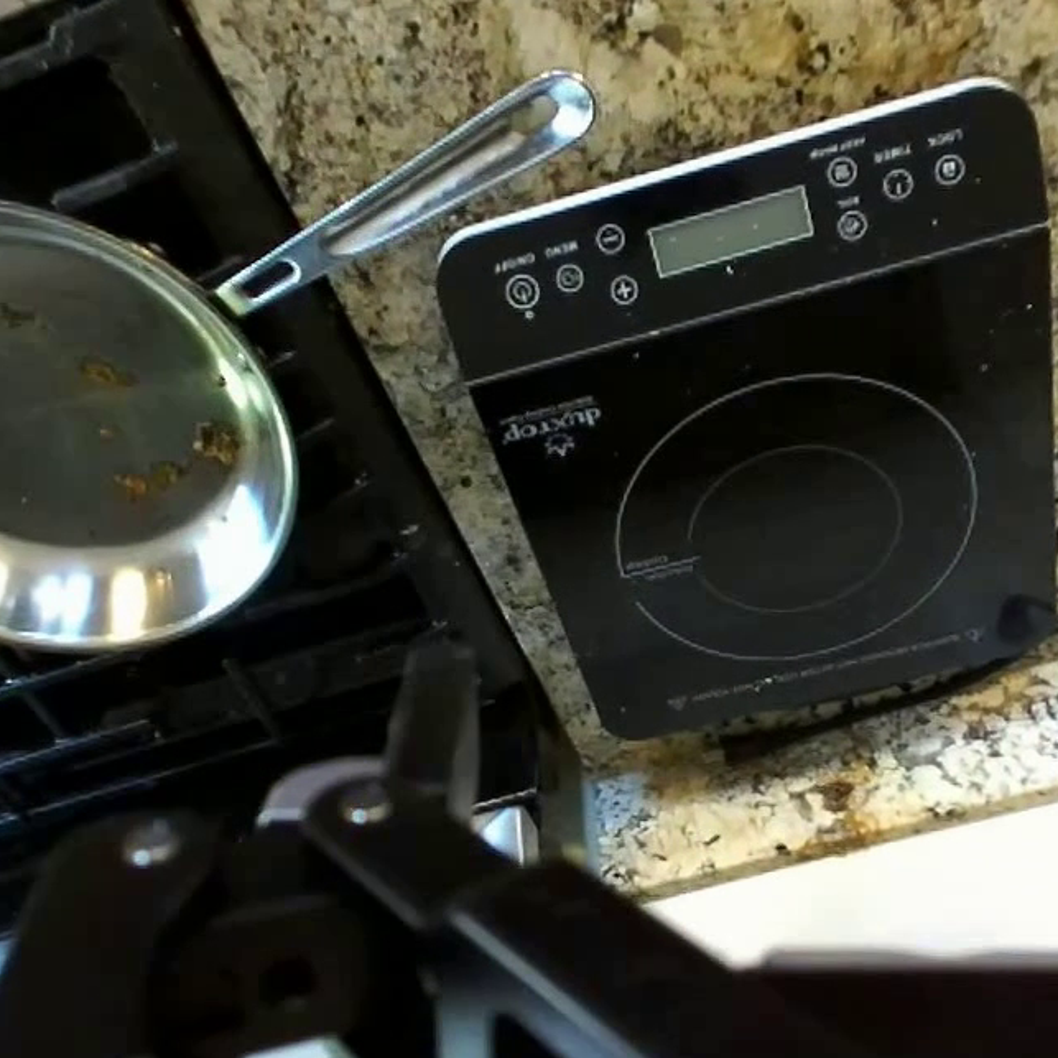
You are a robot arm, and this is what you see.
If the photo were rotated 180 degrees, which side would the pan at x=7, y=422 end up on, left or right?
right

Rotating the image by a half turn, which half holds the pan at x=7, y=422, left or right?
right

